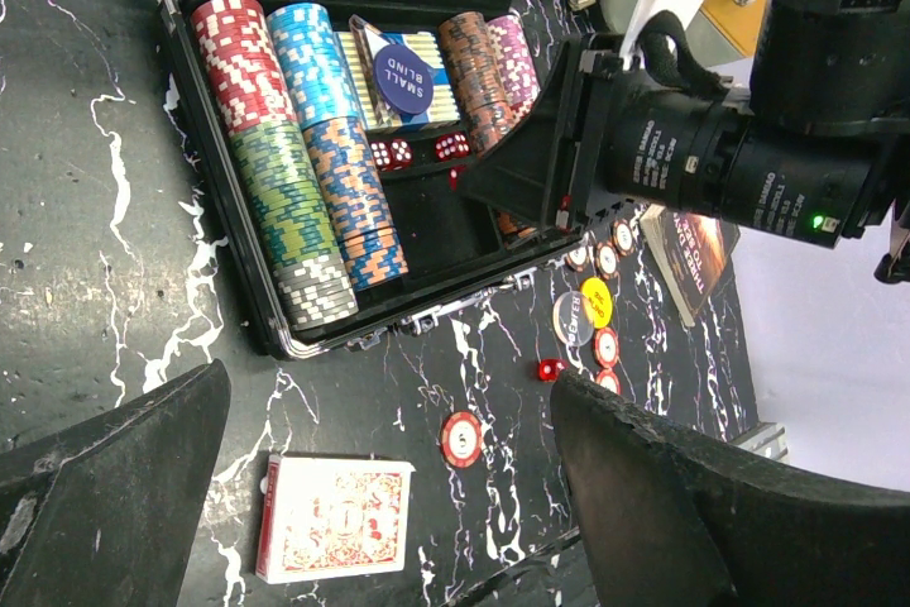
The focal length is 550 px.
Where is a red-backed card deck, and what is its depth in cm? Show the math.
Position in the image: (334, 512)
Edge pixels: (331, 577), (338, 459)
Apparent size = sqrt((338 - 331)**2 + (577 - 459)**2) = 118 px
True size ~ 6.5 cm
Distance = focal length * true size / apparent size = 550 * 6.5 / 118 = 30.3 cm
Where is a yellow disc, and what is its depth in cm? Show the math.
Position in the image: (598, 302)
Edge pixels: (594, 277), (602, 328)
Apparent size = sqrt((602 - 594)**2 + (328 - 277)**2) = 52 px
True size ~ 5.0 cm
Distance = focal length * true size / apparent size = 550 * 5.0 / 52 = 52.9 cm
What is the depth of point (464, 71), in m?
0.398
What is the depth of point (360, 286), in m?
0.317
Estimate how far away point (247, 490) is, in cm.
30.2
